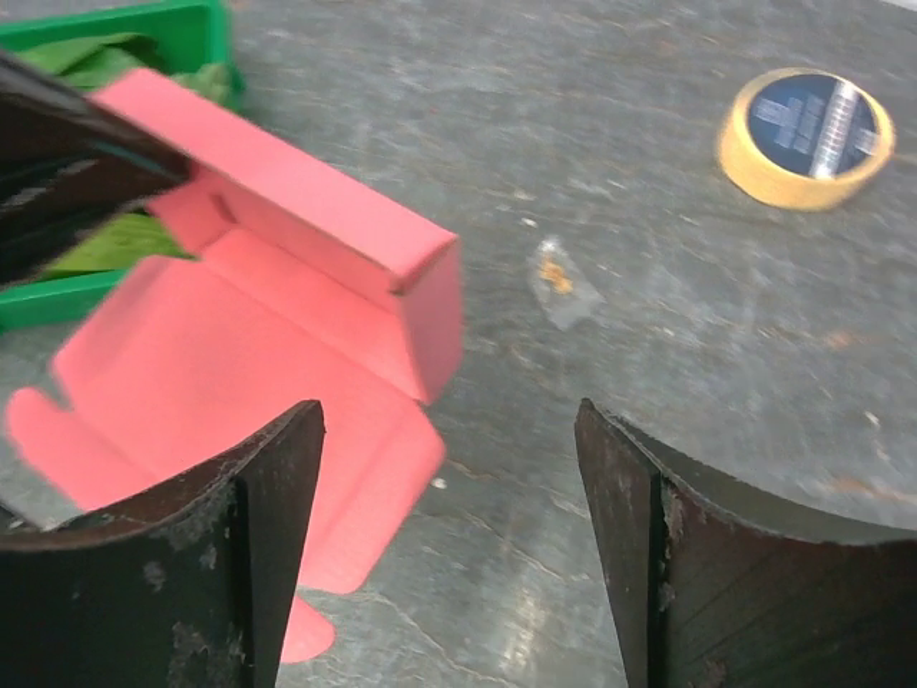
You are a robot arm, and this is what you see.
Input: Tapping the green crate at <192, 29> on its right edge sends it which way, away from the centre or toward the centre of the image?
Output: Away from the centre
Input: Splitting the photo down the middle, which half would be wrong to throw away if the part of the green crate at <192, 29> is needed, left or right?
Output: Left
